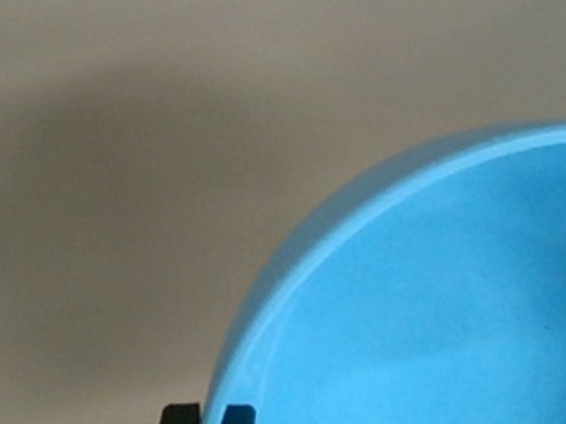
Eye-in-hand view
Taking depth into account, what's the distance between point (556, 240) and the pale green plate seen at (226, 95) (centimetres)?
Not visible
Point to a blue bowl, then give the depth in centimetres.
(556, 349), 18.5 centimetres
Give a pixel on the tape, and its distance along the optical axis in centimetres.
Not in view
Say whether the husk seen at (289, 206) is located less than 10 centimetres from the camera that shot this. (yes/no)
Not in the image
